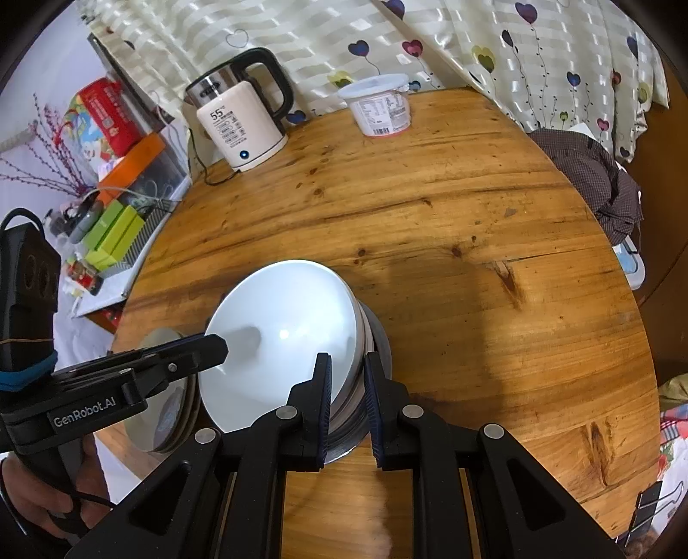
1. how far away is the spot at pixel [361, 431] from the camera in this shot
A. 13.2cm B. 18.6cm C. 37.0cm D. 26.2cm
A
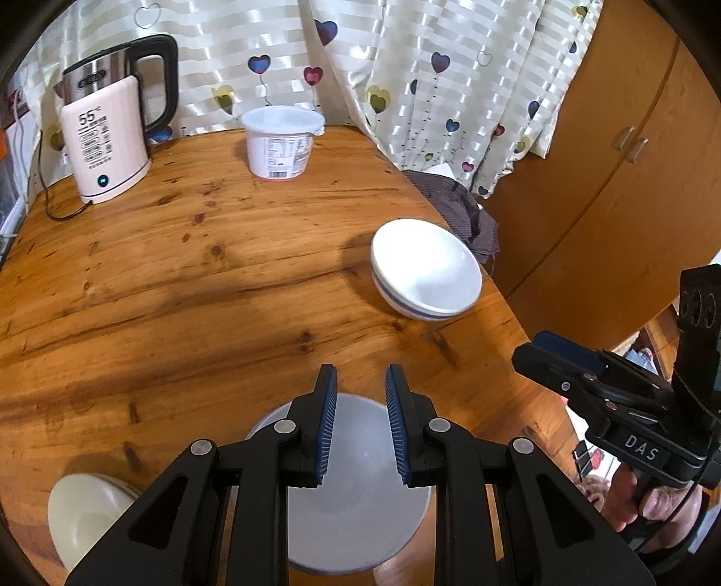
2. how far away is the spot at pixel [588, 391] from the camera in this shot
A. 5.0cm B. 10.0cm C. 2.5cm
B
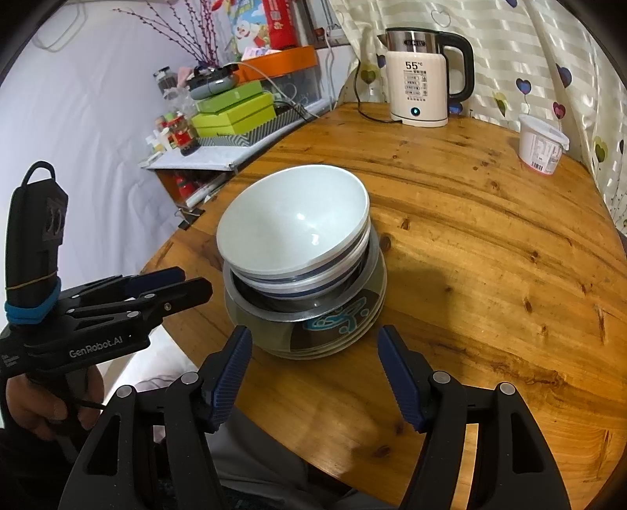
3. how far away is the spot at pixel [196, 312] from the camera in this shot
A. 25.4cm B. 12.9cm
A
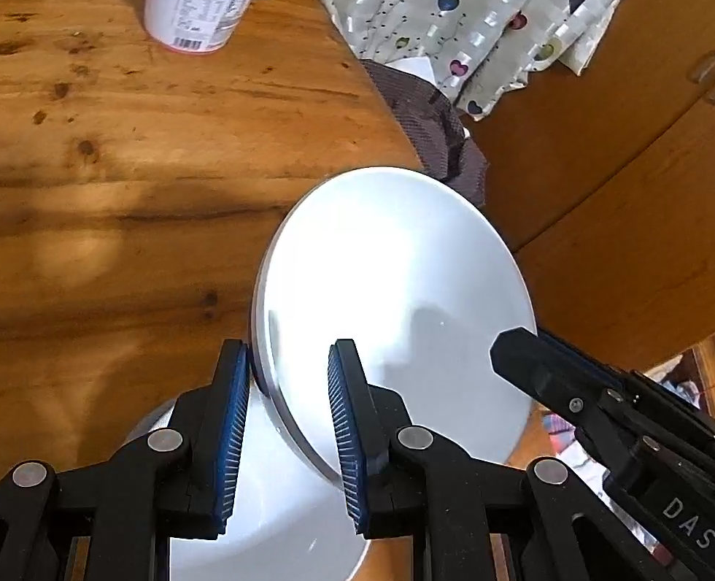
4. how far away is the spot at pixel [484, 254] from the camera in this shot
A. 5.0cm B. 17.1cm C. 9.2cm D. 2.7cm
B
